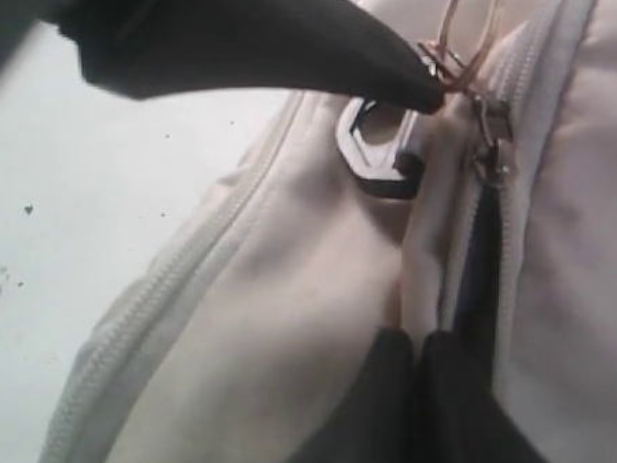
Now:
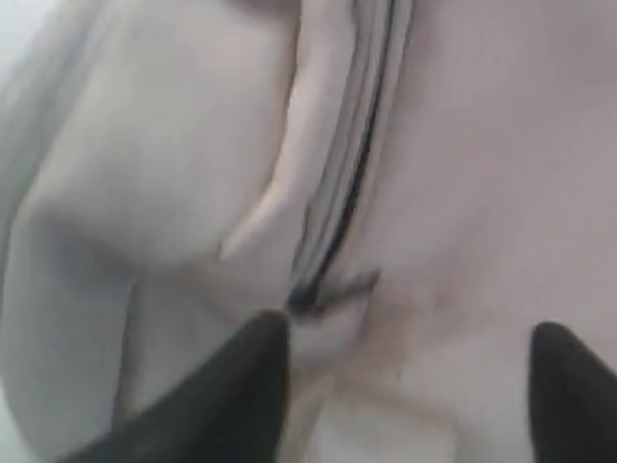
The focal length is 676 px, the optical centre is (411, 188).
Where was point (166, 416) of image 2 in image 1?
on the gripper
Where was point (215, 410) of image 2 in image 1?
on the gripper
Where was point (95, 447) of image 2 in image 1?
on the gripper
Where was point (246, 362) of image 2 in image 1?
on the gripper
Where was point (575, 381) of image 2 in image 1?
on the gripper
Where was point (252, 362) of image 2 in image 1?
on the gripper
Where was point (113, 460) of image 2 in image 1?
on the gripper
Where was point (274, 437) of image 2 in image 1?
on the gripper
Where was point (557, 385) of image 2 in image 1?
on the gripper
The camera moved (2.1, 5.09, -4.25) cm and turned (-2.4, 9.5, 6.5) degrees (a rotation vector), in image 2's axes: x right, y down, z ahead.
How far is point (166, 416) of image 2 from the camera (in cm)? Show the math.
In image 1: it moves with the camera, so can't triangulate
Depth ≈ 8.3 cm
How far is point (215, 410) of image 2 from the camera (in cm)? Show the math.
In image 1: it moves with the camera, so can't triangulate
Depth ≈ 8.3 cm
